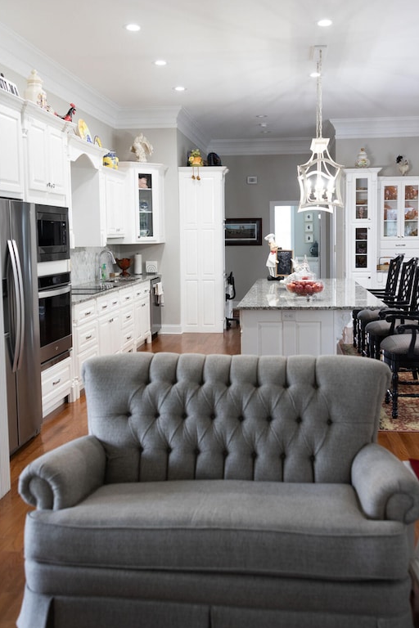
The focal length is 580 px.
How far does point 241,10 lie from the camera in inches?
163

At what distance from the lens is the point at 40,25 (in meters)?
4.46

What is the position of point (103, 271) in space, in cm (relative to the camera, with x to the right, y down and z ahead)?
(-130, -52, 708)

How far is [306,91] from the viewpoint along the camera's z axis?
6.52 m

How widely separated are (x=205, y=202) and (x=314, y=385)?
593cm

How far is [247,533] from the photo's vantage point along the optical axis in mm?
1852

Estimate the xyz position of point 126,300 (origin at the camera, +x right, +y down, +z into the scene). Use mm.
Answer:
(-911, -151, 6364)

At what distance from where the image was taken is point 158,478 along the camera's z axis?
2.34 metres

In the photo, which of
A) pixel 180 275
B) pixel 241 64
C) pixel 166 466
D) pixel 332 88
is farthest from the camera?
pixel 180 275

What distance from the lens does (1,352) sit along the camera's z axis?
315cm

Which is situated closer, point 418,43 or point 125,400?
point 125,400

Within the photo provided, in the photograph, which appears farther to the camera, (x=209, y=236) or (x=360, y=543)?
(x=209, y=236)

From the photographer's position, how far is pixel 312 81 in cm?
609

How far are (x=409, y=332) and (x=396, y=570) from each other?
3.29 m

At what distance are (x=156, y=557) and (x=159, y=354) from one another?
35.4 inches

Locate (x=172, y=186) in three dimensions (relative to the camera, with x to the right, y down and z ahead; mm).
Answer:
(-511, -1749, 7869)

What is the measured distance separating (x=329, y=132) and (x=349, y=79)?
2907mm

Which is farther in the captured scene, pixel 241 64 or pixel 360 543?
pixel 241 64

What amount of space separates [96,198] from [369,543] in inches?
201

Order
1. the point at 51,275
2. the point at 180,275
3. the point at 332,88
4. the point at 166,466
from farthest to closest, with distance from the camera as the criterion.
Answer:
the point at 180,275 > the point at 332,88 > the point at 51,275 > the point at 166,466

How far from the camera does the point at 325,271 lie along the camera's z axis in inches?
406

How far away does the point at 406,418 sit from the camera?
436 cm

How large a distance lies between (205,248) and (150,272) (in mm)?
831
